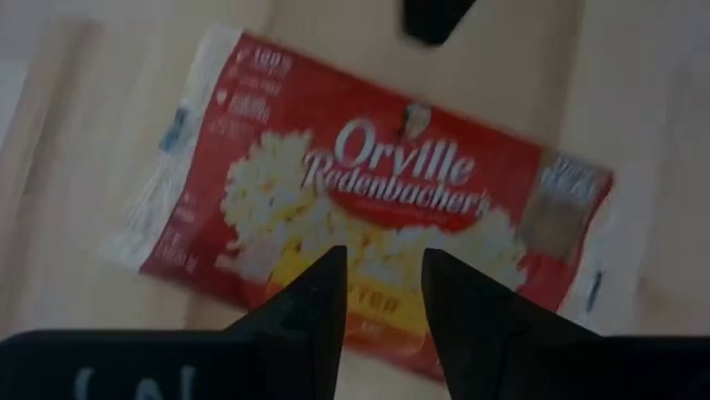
estimated depth of the point at (255, 322) = 6.2 cm.
d(the point at (23, 35), the point at (397, 231)) = 16.7 cm.
camera depth of the point at (23, 35) = 14.3 cm.
Euclidean distance the point at (127, 83) to the point at (324, 176) = 9.0 cm.
distance camera to the point at (88, 132) = 14.0 cm.
the point at (255, 322) ↔ the point at (406, 322) distance = 7.7 cm.
